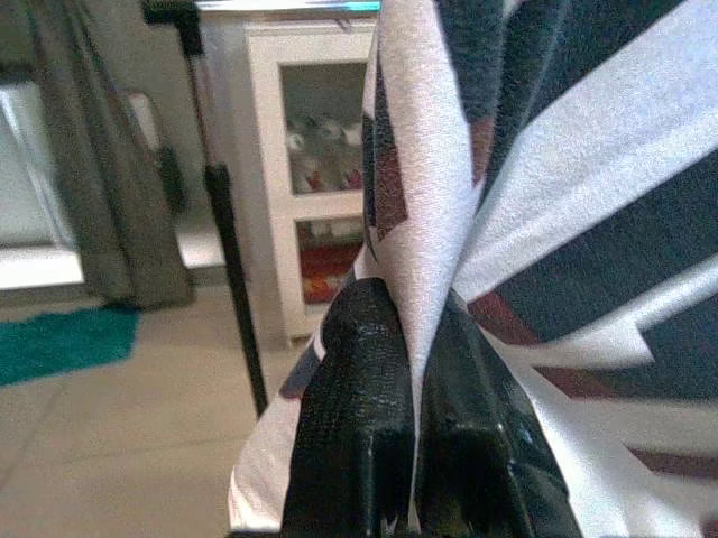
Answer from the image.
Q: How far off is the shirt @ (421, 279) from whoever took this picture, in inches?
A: The depth is 2.7 inches.
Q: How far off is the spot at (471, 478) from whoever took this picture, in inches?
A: The depth is 2.3 inches.
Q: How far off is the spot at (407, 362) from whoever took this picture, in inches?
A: The depth is 2.6 inches.
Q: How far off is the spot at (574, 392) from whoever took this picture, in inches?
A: The depth is 4.0 inches.
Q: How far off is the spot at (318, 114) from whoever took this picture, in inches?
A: The depth is 41.9 inches.
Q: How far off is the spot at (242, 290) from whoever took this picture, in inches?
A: The depth is 25.1 inches.
